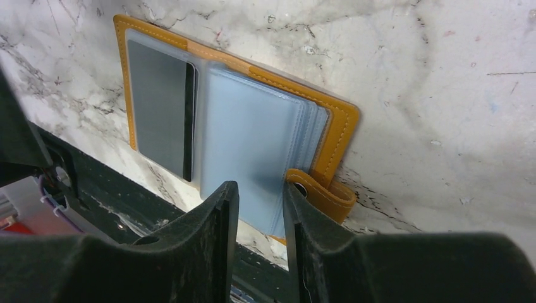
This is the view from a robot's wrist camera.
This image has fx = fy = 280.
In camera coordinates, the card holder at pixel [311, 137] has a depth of thirteen centimetres.
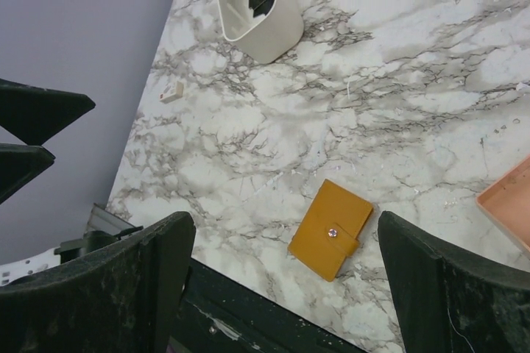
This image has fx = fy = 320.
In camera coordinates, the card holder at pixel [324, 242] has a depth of thirty-eight centimetres.
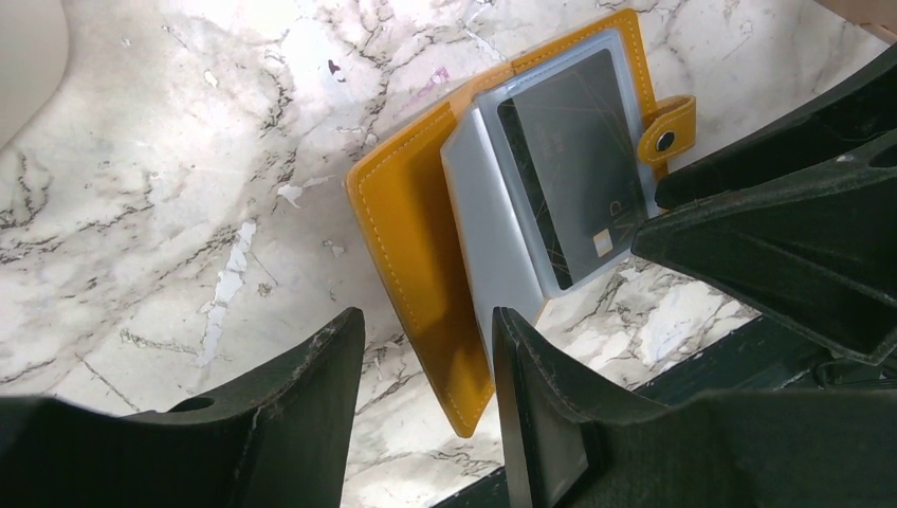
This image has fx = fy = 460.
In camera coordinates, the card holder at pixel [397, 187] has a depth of thirteen centimetres.
